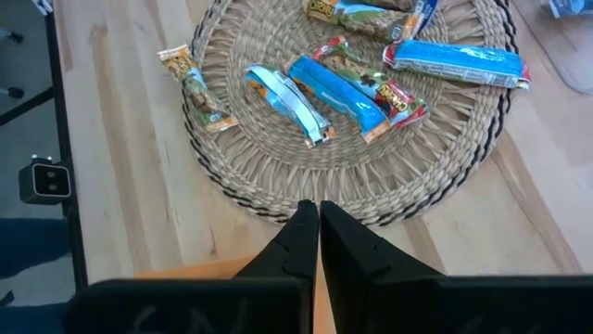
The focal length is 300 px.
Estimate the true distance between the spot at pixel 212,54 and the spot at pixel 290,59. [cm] The direct distance between the spot at pixel 212,54 and the spot at pixel 290,59 works out to 11.4 centimeters.
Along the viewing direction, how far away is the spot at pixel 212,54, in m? Measured from the camera, the spot at pixel 212,54 is 0.389 meters away.
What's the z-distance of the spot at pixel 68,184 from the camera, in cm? Along the camera's viewing axis, the spot at pixel 68,184 is 40.1 centimeters out.
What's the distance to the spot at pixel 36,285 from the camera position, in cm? Measured from the camera, the spot at pixel 36,285 is 144.7 centimeters away.
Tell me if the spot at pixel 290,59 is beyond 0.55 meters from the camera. no
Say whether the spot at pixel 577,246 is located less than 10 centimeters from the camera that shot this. no
